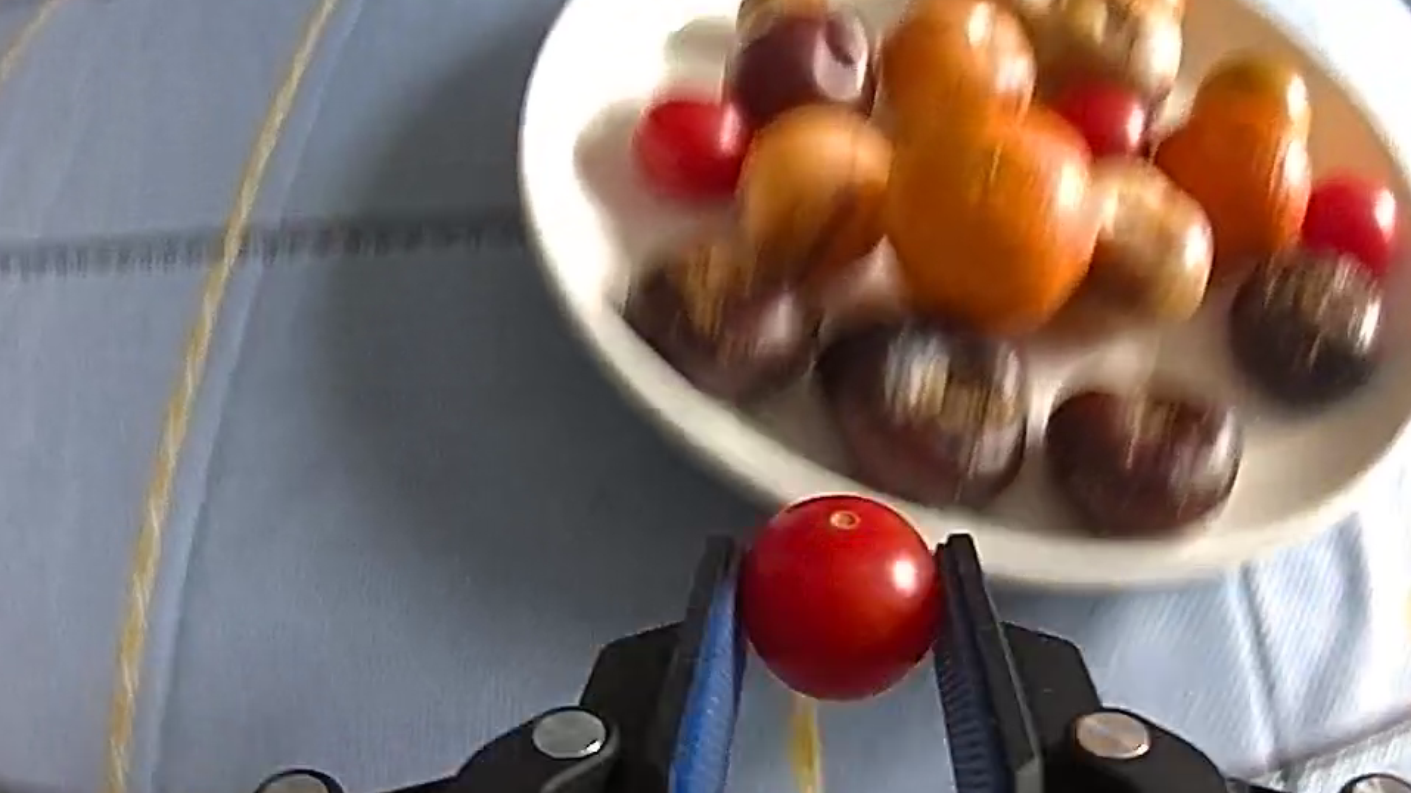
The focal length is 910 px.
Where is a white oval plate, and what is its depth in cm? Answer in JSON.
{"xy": [615, 21], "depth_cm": 24.2}
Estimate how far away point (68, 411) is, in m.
0.182
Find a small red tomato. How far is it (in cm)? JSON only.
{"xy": [841, 603], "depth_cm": 10.8}
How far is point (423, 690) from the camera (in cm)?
16.4
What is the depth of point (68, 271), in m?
0.206
